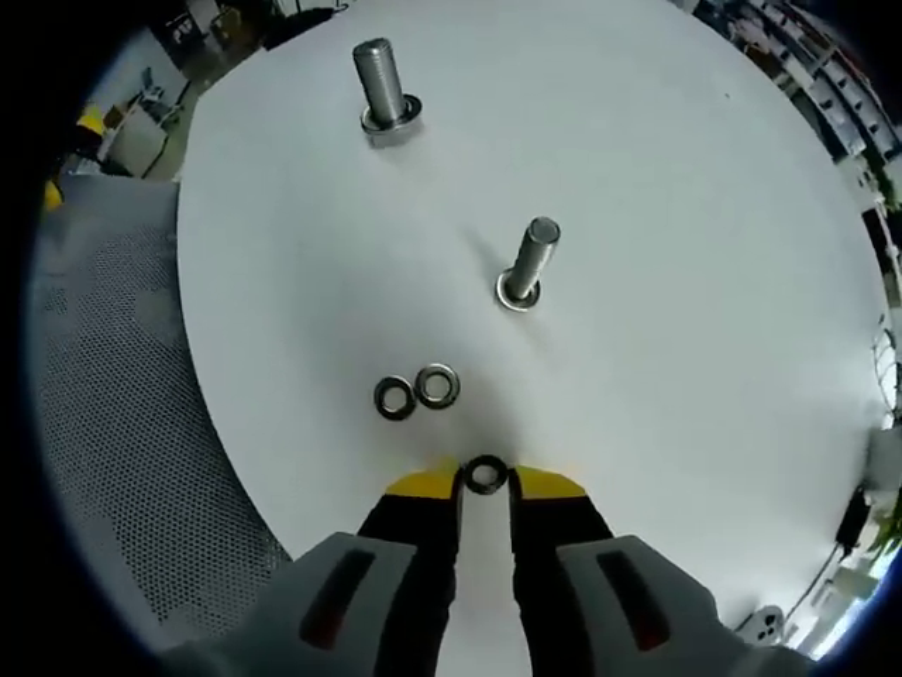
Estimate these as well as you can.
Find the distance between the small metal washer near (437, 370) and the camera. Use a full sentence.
Relative to the camera, the small metal washer near (437, 370) sits at a depth of 13.2 centimeters.
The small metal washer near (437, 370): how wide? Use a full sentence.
To grasp the small metal washer near (437, 370), the gripper must open about 2.0 centimeters.
